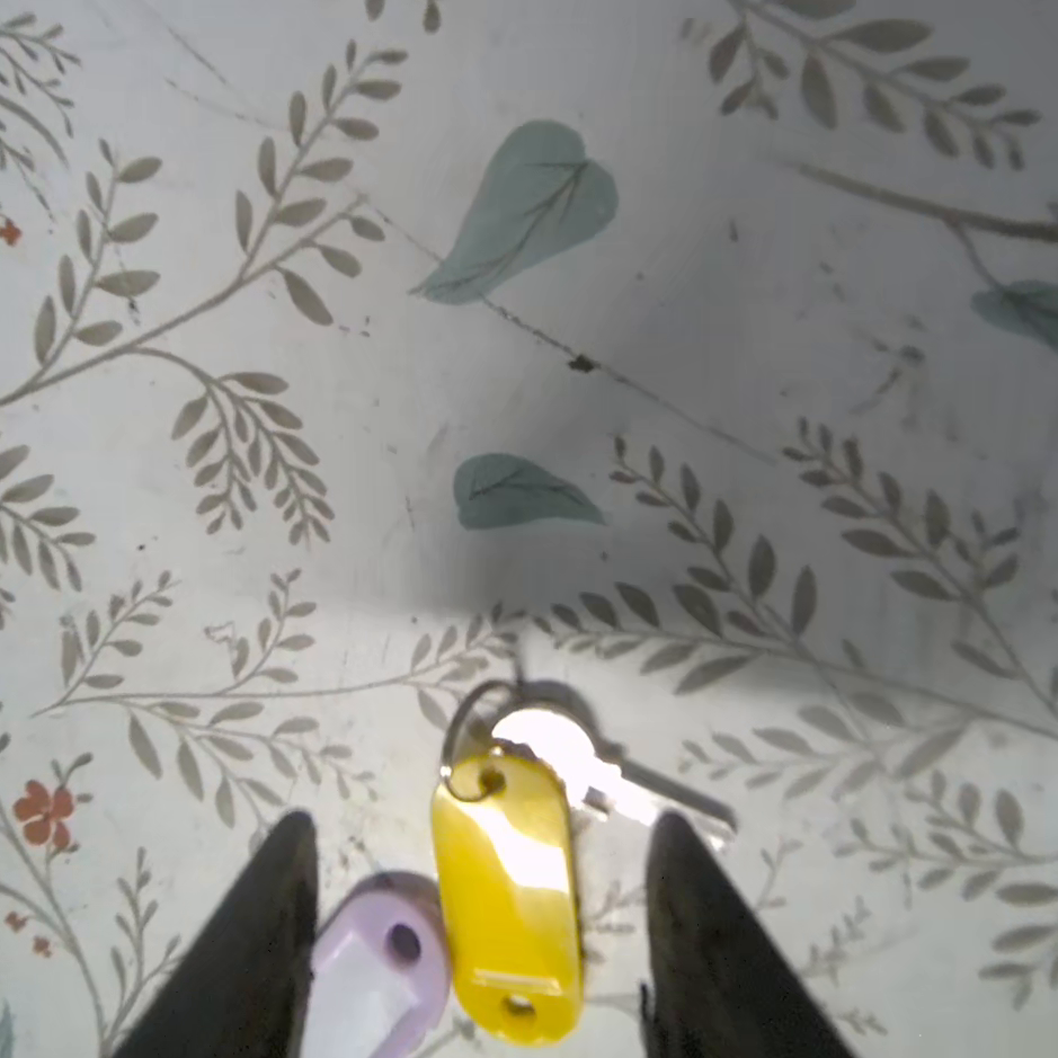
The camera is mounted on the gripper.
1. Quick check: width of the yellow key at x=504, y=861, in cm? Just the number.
2.2
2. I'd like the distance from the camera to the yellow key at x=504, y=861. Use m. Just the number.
0.119
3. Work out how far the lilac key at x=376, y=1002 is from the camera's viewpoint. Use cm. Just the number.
12.6
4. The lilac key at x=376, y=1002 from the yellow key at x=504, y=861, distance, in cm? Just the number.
3.4
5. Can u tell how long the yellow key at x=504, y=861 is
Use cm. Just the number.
4.7
